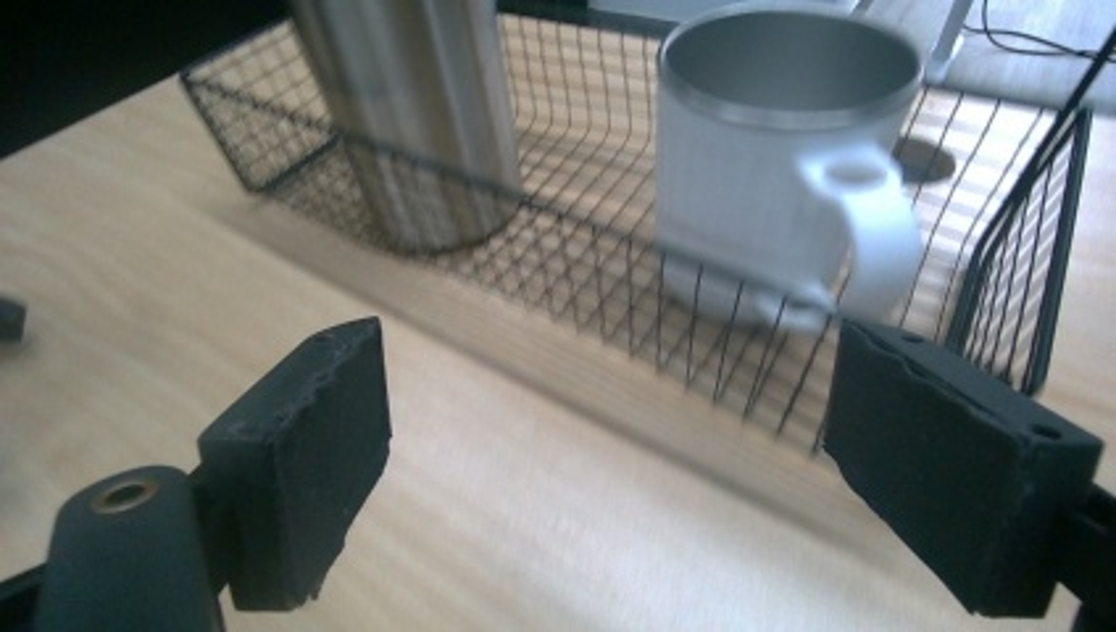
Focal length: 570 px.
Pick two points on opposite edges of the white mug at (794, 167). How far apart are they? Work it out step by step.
True size ≈ 7.9 cm
Edges: (656, 167), (896, 167)
Size in the image = 896 − 656 = 240 px
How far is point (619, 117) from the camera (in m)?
0.371
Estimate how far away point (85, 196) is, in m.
0.374
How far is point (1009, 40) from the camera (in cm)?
167.8
